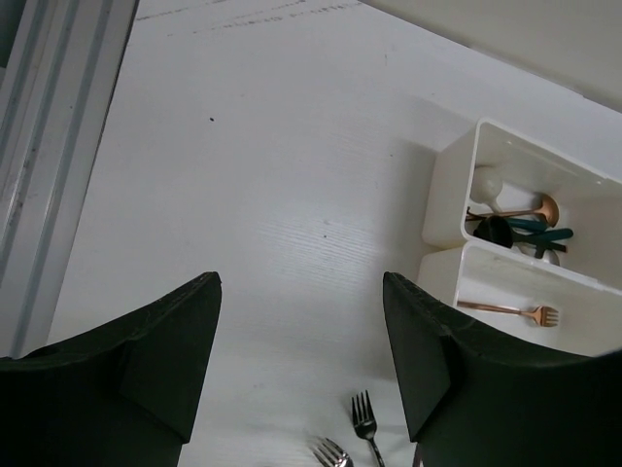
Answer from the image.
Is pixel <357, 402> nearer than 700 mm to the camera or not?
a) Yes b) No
a
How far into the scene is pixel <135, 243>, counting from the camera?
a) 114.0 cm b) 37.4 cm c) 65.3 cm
b
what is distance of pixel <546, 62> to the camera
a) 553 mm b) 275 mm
a
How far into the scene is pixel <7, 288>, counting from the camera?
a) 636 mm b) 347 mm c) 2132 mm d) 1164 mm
b
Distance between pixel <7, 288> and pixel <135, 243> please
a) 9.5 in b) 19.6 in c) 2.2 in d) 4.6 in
d
